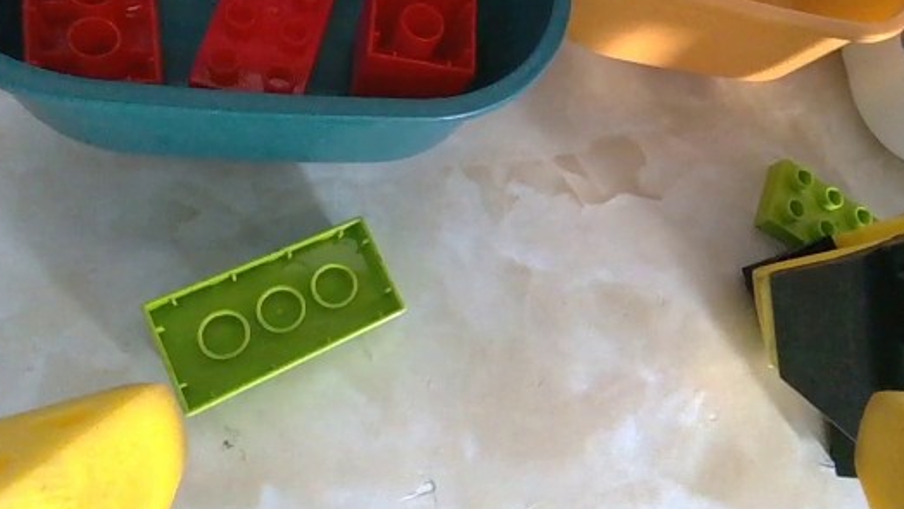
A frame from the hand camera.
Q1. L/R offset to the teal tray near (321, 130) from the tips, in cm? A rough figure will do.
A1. left 5 centimetres

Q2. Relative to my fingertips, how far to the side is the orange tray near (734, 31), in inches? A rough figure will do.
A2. right 3 inches

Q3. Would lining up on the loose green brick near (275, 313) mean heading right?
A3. no

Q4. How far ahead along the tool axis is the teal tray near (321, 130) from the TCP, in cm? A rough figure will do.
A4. 9 centimetres

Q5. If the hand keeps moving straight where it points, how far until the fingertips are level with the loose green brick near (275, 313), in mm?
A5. 84 millimetres

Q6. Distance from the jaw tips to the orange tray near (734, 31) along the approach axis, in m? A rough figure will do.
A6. 0.17 metres

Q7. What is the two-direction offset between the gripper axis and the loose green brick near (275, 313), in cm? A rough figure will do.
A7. left 7 centimetres, then down 5 centimetres

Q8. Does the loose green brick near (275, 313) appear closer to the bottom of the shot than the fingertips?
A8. no

